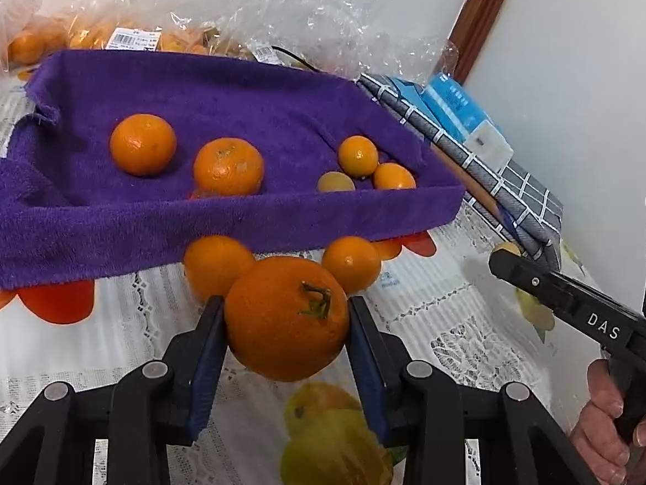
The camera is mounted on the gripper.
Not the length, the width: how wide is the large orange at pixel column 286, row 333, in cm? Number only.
4.0
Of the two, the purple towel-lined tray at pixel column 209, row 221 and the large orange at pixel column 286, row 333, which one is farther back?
purple towel-lined tray
